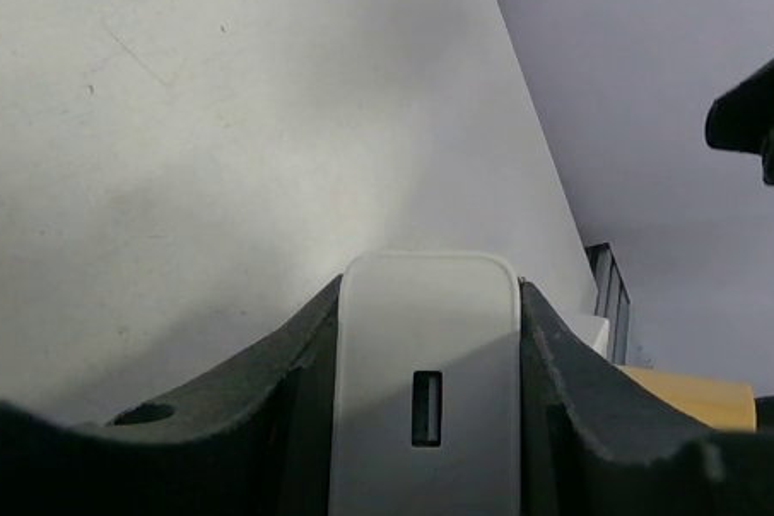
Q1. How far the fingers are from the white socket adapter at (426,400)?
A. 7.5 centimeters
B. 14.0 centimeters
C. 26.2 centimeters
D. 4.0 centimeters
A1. D.

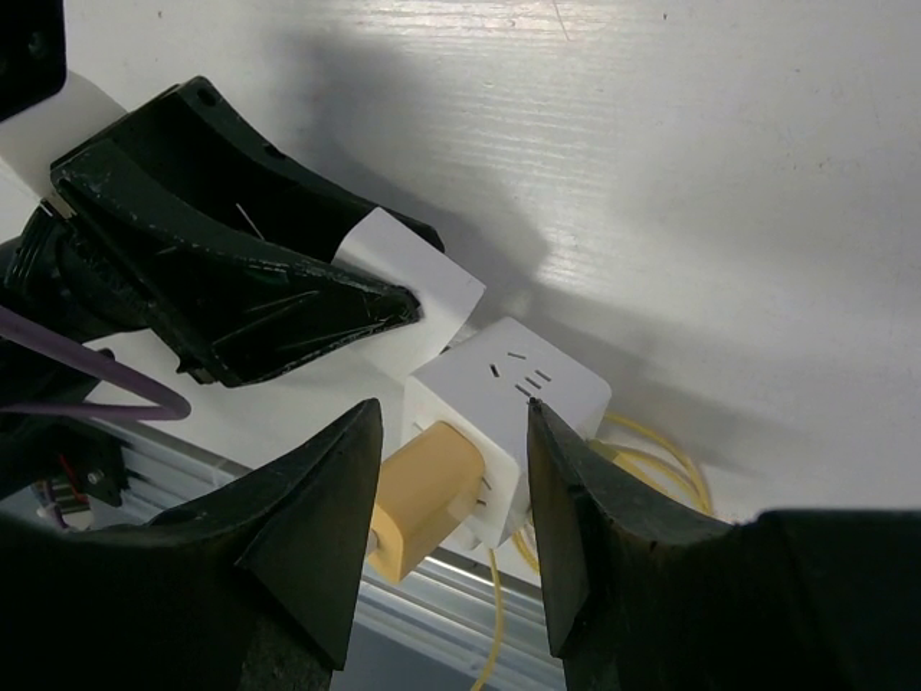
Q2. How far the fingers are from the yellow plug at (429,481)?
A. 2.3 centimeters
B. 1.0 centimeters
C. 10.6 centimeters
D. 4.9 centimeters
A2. D.

